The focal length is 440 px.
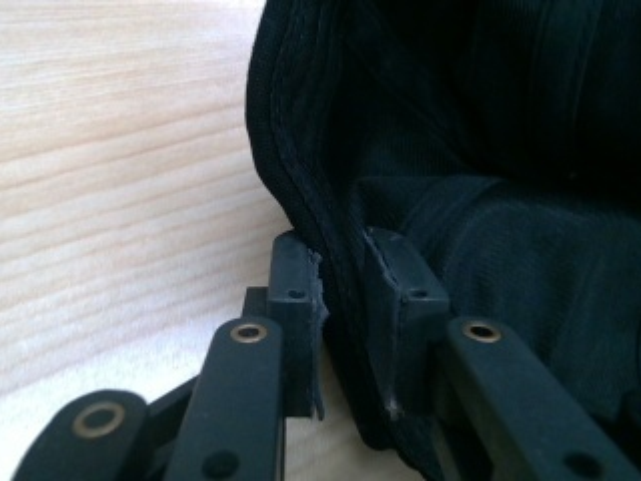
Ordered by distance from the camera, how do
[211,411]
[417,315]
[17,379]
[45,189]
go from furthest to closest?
[45,189], [17,379], [417,315], [211,411]

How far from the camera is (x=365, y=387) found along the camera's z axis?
9.5cm

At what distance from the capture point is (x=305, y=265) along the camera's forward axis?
0.088m

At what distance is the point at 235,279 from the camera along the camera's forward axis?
12.8cm

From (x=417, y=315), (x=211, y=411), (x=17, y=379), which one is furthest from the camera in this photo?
(x=17, y=379)

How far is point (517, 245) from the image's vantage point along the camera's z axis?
0.125 meters

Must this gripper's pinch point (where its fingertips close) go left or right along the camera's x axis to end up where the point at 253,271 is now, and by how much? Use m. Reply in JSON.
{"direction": "left", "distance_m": 0.023}

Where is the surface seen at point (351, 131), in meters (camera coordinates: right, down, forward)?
(0.009, -0.033, 0.131)

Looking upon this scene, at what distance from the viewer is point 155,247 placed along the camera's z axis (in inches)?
5.03

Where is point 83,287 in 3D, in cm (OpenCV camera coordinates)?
(-6.7, 1.3, 11.7)

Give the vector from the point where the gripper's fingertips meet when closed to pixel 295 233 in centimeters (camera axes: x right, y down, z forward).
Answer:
(-0.9, -0.8, -1.3)

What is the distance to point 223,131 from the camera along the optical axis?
0.155 metres

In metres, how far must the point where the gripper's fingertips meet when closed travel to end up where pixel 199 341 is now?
0.042

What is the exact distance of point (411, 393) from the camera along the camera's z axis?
3.04 inches

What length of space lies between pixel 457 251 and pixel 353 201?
0.104ft

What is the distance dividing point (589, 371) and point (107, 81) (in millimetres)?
180

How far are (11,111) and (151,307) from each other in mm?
89

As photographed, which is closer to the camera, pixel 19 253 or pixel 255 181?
pixel 19 253

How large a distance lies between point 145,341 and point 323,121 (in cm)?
7.5

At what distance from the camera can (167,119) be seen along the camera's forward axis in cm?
15.3

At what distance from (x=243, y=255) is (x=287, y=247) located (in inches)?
1.66

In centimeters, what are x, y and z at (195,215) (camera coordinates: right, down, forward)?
(-4.0, -0.8, 13.6)

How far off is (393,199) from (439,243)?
0.064ft

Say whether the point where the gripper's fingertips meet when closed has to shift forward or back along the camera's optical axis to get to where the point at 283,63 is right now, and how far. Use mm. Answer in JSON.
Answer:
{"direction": "back", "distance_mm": 27}

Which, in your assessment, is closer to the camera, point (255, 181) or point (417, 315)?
point (417, 315)

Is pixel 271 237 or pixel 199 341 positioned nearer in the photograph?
pixel 199 341

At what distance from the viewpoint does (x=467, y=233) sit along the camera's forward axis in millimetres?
123
